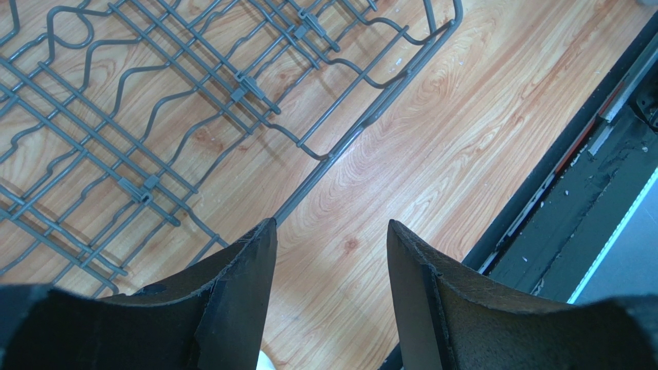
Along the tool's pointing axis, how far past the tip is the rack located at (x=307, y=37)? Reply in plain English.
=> The fingertips would draw even with the rack located at (x=307, y=37) after a forward move of 9.0 inches.
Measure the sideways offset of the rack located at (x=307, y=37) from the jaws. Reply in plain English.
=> Centering the tool tip on the rack located at (x=307, y=37) calls for a sideways translation of 1.0 inches left.
